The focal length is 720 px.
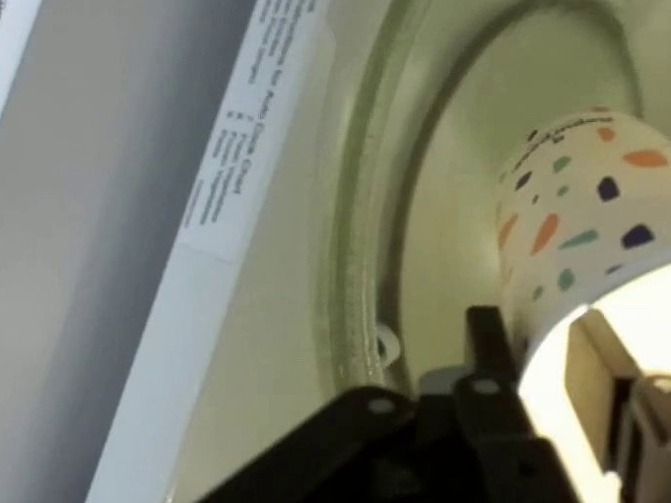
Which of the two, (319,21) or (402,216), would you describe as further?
(402,216)

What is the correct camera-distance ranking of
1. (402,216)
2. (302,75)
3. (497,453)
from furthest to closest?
(402,216)
(302,75)
(497,453)

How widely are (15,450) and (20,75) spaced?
0.10 meters

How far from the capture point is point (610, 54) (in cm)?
28.4

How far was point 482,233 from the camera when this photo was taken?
24.6 cm

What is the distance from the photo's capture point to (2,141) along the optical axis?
183mm

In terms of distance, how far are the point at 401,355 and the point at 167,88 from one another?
105 mm

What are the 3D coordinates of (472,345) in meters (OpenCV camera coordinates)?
(0.028, 0.020, 0.147)

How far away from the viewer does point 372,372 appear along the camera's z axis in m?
0.21

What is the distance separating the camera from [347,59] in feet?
0.62

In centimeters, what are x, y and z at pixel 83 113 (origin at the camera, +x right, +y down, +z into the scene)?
(-6.4, -3.5, 19.5)

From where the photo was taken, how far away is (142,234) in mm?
213

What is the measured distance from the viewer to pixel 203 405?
184 millimetres

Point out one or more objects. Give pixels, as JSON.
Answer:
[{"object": "paper cup", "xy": [621, 184]}, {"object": "round glass turntable", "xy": [357, 217]}]

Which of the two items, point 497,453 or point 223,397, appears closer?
point 497,453

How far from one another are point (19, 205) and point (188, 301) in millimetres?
47

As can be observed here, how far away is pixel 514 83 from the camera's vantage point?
24.4 centimetres
